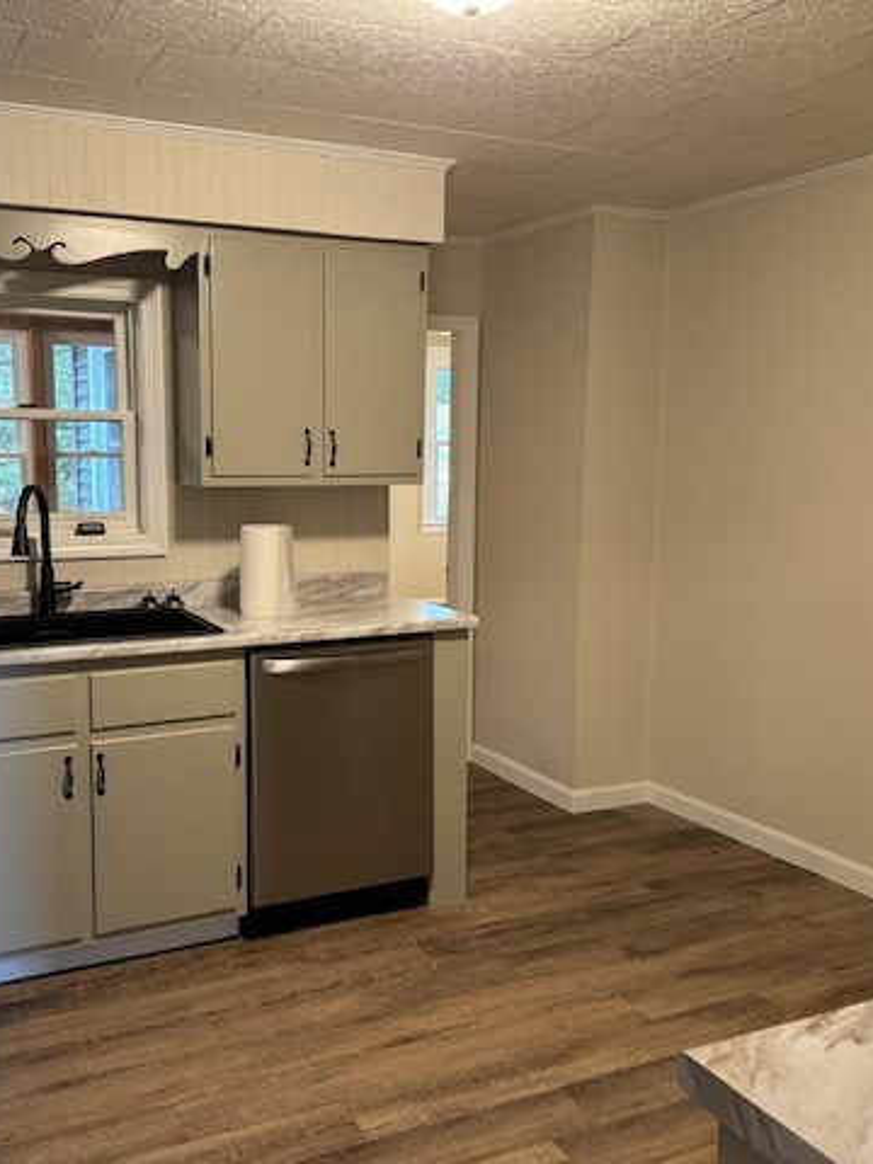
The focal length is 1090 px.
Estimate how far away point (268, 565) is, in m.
3.383
